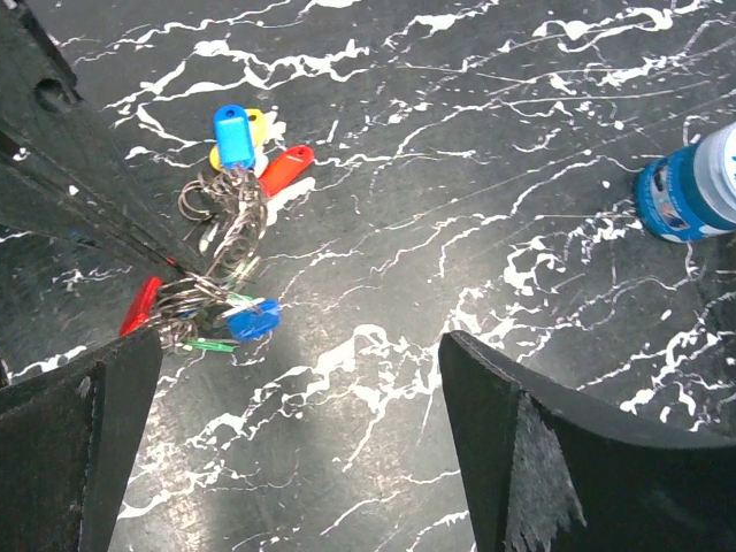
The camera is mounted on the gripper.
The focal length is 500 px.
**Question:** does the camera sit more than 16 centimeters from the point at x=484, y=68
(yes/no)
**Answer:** Yes.

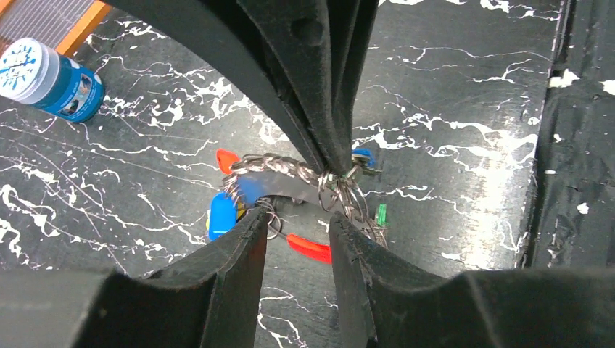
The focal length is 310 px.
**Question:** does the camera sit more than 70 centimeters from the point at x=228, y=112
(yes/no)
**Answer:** No.

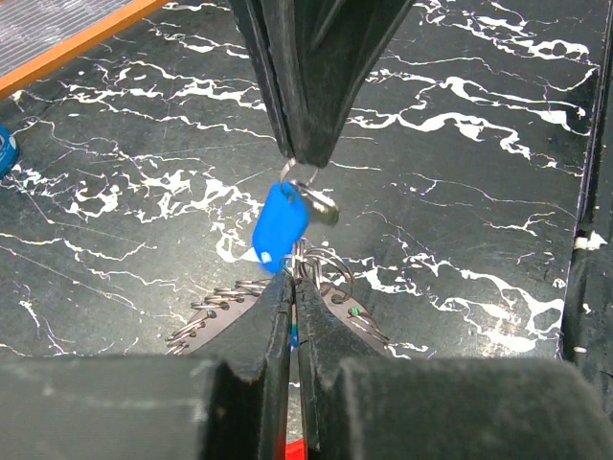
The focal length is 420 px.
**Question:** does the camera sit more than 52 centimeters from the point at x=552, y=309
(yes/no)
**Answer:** No.

